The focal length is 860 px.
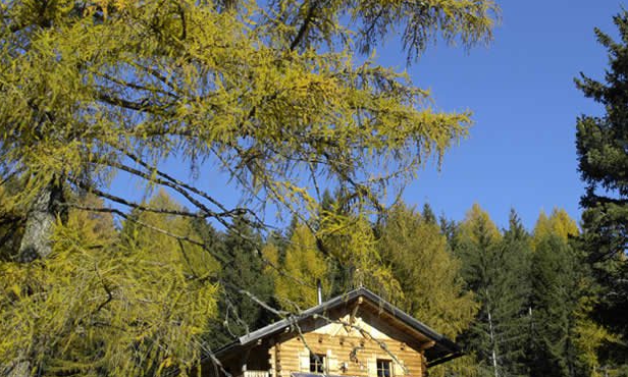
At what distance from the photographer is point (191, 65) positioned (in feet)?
31.2

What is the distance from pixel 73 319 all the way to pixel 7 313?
0.61 metres

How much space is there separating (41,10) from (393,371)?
74.3 ft

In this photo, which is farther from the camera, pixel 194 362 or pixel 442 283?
pixel 442 283

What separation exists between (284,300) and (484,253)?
44556mm

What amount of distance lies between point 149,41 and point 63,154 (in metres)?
1.58

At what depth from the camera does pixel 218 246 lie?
35.6ft

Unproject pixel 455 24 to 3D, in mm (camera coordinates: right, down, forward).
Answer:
(2019, -2338, 12167)

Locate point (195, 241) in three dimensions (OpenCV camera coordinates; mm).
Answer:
(-1417, 642, 10326)

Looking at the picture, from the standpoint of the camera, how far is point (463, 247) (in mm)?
60527

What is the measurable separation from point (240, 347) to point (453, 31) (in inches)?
739

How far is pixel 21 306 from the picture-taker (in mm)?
8383

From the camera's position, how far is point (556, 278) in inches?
2096

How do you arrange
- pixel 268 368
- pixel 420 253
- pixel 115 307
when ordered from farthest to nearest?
pixel 420 253 → pixel 268 368 → pixel 115 307

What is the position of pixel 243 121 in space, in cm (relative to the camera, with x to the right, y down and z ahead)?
(-76, -72, 930)

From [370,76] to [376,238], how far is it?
221cm

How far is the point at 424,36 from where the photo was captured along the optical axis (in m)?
12.3

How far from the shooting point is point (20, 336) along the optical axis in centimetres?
828

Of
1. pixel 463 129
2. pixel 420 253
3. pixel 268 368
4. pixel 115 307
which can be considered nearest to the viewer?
pixel 115 307

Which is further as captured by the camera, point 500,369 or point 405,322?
point 500,369

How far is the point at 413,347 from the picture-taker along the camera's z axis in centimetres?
3061

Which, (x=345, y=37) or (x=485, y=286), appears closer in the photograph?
(x=345, y=37)

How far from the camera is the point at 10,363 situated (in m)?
8.51
